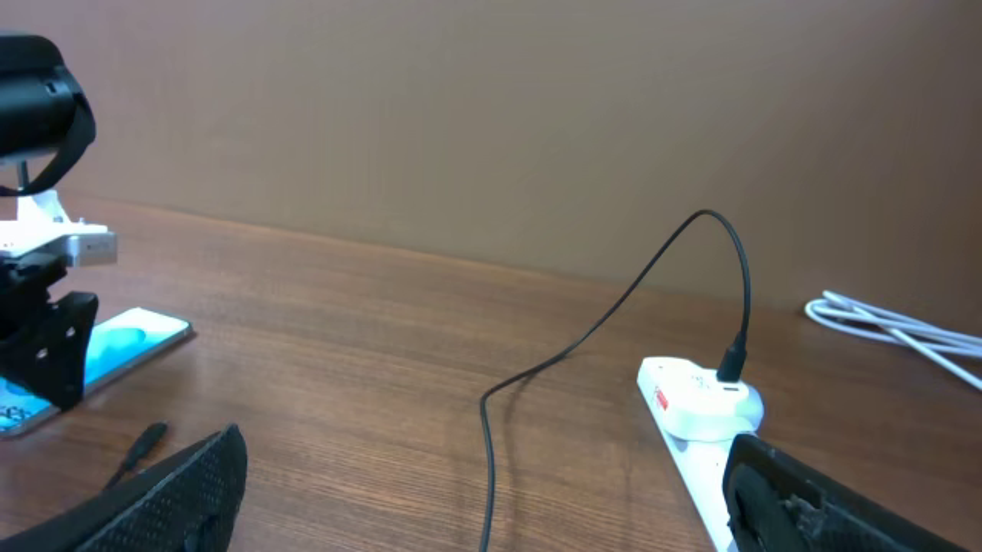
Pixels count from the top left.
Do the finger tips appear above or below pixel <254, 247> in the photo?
below

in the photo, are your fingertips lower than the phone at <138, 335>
yes

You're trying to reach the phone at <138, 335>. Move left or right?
left

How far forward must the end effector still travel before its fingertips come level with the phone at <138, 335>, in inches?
10.7

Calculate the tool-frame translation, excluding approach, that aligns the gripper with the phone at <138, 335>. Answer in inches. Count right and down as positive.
-11.2, 5.5

